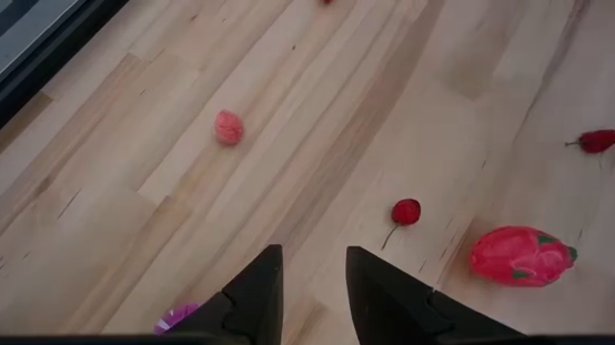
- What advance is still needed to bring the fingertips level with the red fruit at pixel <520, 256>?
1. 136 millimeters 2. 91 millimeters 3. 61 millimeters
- 1.
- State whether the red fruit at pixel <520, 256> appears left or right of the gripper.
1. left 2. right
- 2.
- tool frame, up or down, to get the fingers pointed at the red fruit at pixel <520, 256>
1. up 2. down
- 2.
